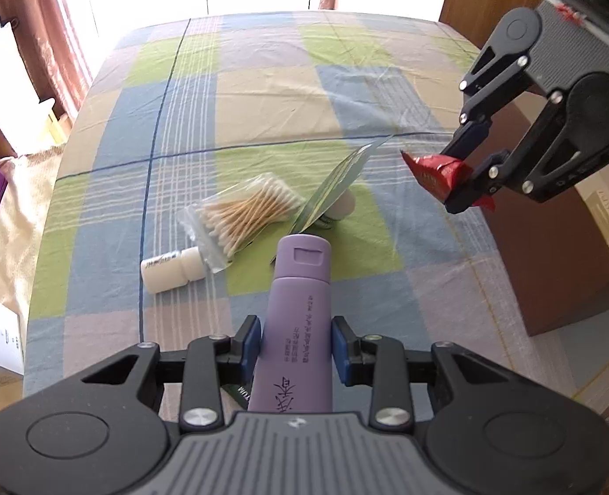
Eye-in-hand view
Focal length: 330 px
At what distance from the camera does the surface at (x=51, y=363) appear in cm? 19 cm
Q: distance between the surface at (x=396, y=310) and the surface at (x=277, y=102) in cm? 28 cm
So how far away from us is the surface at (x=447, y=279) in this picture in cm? 27 cm
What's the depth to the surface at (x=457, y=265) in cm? 27 cm
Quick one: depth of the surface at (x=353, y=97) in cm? 40 cm
